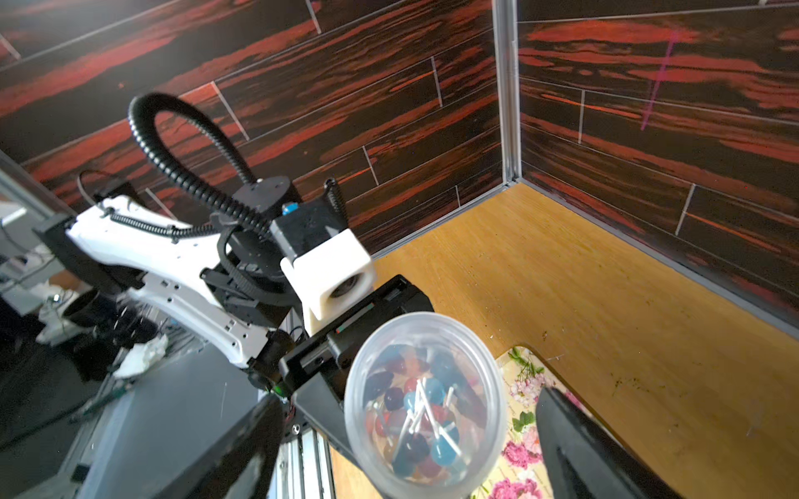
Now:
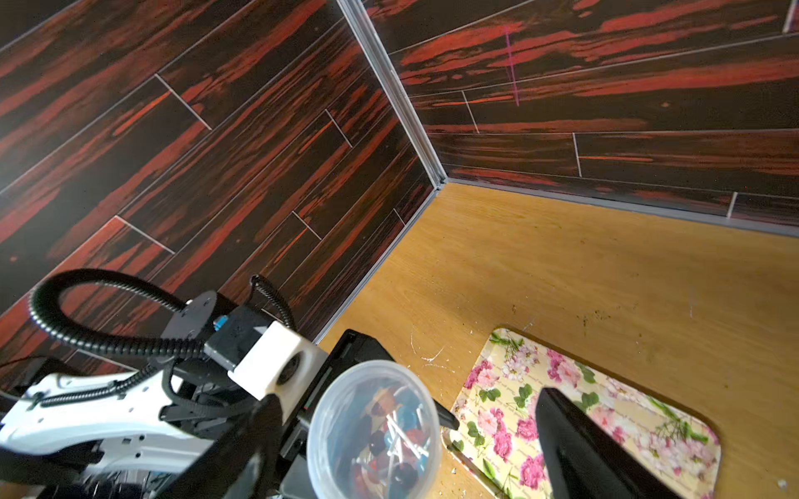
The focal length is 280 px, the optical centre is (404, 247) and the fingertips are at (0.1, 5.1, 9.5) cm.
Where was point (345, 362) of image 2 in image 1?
[391, 306]
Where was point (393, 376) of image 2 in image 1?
[455, 339]
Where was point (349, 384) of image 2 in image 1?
[405, 327]
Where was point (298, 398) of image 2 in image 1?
[332, 319]
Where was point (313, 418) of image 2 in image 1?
[362, 348]
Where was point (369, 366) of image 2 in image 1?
[437, 319]
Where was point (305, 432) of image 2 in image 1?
[329, 354]
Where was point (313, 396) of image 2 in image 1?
[349, 323]
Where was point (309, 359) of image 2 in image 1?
[366, 284]
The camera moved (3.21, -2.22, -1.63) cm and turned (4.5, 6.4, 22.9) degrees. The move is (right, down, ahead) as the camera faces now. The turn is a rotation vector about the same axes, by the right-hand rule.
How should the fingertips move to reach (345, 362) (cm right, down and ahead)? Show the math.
Same point in image 1: (391, 306)
Lens distortion: small
With the camera's turn undone = (391, 306) rotated by (-4.5, -6.4, -22.9) degrees = (389, 336)
Shift in x = 389 - 345 = 44 px
Pixels from centre = 389 - 404 = -15 px
Depth = (focal length · move right - pixels from centre · move ahead) / shift = (280 · 3.21 - (-15) · (-1.63)) / 44 = (898.8 - 24.45) / 44 = 874.35 / 44 = 19.9 cm
Right of the camera ≈ -4.2 cm
Down from the camera ≈ 7.7 cm
From the fingertips = (right, down, depth) - fingertips = (-4.2, 7.7, 19.9) - (0.1, 5.1, 9.5) = (-4.3, 2.6, 10.4) cm
If I closed now, would that point be between the fingertips? no
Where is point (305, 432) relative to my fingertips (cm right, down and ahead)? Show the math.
Same point in image 1: (329, 354)
Lens distortion: small
With the camera's turn undone = (329, 354) rotated by (-4.5, -6.4, -22.9) degrees = (348, 412)
Shift in x = 348 - 305 = 43 px
Pixels from centre = 348 - 404 = -56 px
Depth = (focal length · move right - pixels from centre · move ahead) / shift = (280 · 3.21 - (-56) · (-1.63)) / 43 = (898.8 - 91.28) / 43 = 807.52 / 43 = 18.8 cm
Right of the camera ≈ -6.7 cm
Down from the camera ≈ 11.7 cm
From the fingertips = (right, down, depth) - fingertips = (-6.7, 11.7, 18.8) - (0.1, 5.1, 9.5) = (-6.8, 6.6, 9.3) cm
If I closed now, would that point be between the fingertips? no
